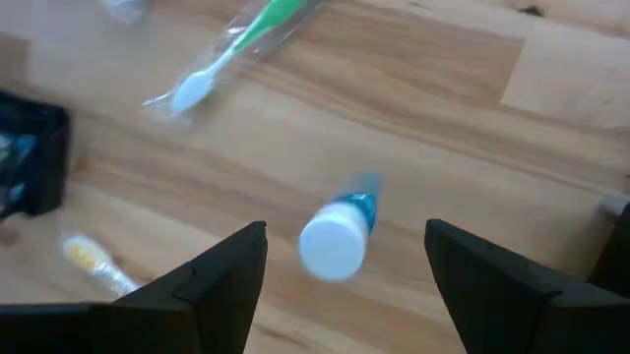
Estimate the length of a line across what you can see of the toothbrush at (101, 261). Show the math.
Physical size ≈ 2.0 cm
Opposite edges: (93, 275), (108, 253)
Size in the image = √((108 − 93)² + (275 − 253)²) = 27 px
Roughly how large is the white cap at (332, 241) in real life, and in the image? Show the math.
Physical size ≈ 3.0 cm
Opposite edges: (326, 281), (339, 202)
Size in the image = √((339 − 326)² + (281 − 202)²) = 80 px
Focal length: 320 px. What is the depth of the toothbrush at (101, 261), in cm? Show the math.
Distance = focal length × physical size ÷ size in the image = 320 × 2.0 ÷ 27 = 23.7 cm
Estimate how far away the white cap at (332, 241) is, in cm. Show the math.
Distance = focal length × physical size ÷ size in the image = 320 × 3.0 ÷ 80 = 12.0 cm
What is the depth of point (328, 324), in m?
0.210
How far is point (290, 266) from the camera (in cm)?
20.9
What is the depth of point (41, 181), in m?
0.218
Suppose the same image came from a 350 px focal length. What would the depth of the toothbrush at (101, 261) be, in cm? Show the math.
Distance = focal length × physical size ÷ size in the image = 350 × 2.0 ÷ 27 = 25.9 cm
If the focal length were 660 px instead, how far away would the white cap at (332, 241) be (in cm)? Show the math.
Distance = focal length × physical size ÷ size in the image = 660 × 3.0 ÷ 80 = 24.8 cm
